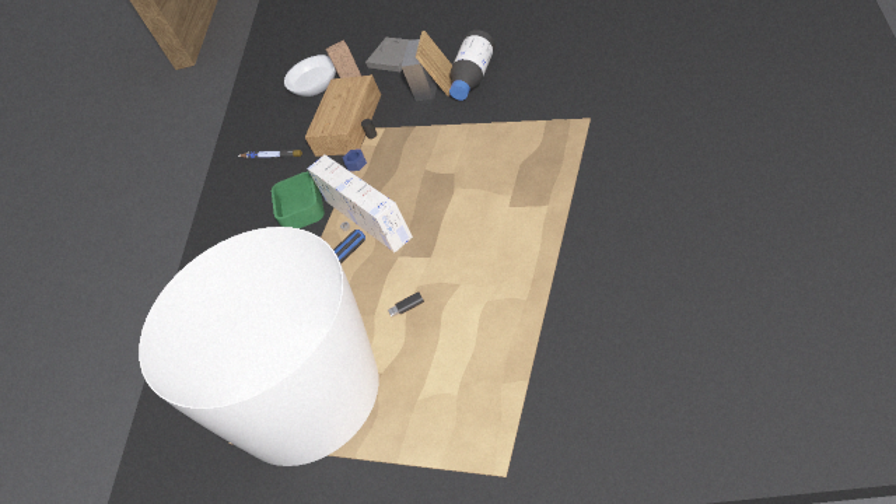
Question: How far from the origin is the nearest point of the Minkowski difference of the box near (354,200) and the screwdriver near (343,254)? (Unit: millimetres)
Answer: 9

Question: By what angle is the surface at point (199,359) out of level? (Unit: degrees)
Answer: 81

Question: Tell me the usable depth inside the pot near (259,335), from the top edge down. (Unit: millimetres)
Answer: 178

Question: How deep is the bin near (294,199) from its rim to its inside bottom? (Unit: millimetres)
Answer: 26

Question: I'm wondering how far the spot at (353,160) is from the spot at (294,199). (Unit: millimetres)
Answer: 113

